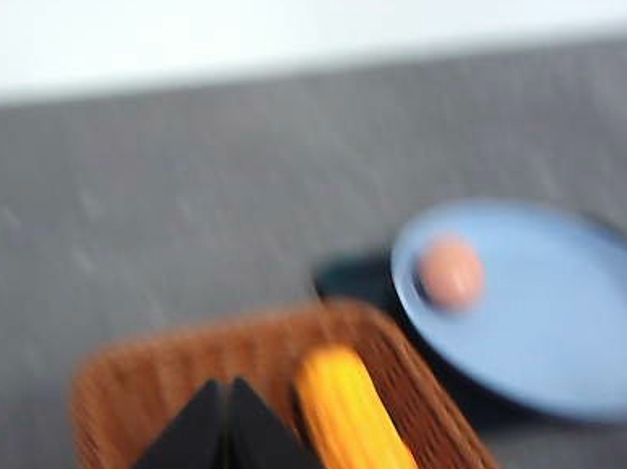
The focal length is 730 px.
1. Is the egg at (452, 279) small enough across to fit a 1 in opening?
no
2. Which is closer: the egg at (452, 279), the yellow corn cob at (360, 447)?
the yellow corn cob
